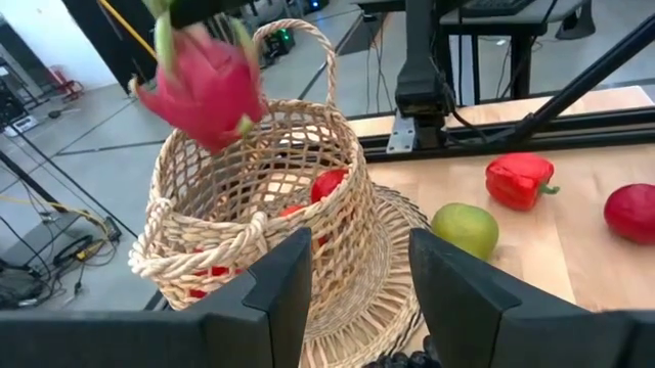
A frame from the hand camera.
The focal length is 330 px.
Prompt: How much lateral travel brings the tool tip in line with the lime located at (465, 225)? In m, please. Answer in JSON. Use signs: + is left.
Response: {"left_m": -0.151}

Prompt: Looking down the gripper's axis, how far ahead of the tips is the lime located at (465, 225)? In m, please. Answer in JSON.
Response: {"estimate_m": 0.262}

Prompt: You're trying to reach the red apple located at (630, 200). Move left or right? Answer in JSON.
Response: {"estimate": "right"}

